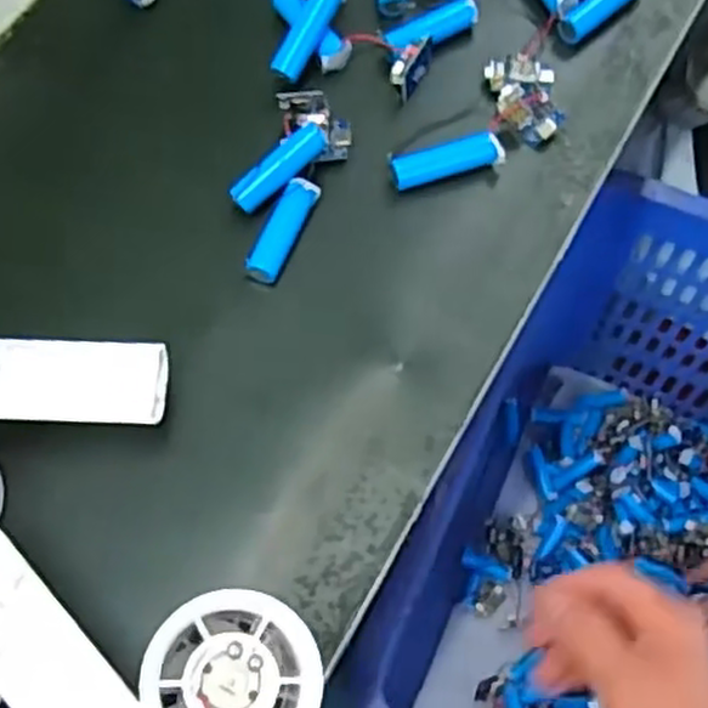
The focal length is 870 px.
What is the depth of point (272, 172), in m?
0.400
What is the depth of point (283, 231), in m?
0.393
